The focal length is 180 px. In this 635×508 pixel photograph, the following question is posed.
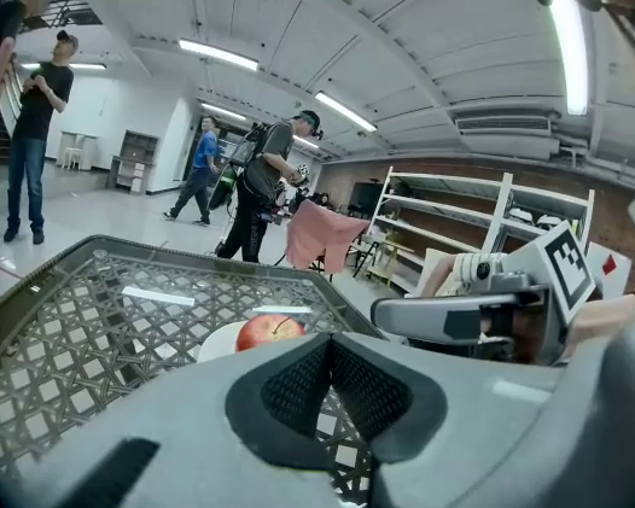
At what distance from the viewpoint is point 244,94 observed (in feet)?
10.994

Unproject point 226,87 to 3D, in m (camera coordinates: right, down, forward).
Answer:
(-2.207, -3.851, 3.075)

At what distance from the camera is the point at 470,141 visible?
1.959m

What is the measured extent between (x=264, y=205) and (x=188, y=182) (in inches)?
78.98

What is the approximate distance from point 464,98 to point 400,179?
5.732ft

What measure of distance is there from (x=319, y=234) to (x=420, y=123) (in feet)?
9.898

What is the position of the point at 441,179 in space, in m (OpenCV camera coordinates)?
(1.844, -1.111, 2.250)

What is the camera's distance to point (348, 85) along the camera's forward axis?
2246mm

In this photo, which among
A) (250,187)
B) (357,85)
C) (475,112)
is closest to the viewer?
(250,187)

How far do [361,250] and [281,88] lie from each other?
3.307 meters

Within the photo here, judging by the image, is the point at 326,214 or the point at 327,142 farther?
the point at 327,142

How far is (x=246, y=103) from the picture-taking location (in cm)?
378.3

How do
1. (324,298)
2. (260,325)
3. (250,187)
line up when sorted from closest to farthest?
(260,325) → (324,298) → (250,187)

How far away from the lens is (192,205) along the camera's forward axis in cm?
365.4

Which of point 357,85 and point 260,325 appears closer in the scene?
point 260,325

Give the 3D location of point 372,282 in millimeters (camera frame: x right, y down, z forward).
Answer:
(886, 477, 2859)

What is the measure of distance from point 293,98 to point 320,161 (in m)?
2.426

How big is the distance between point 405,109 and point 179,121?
493.3cm

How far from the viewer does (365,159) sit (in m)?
4.565

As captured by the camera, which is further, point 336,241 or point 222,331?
point 336,241

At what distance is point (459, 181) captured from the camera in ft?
6.619

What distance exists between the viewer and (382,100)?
2.361 metres

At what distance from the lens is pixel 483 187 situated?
70.51 inches
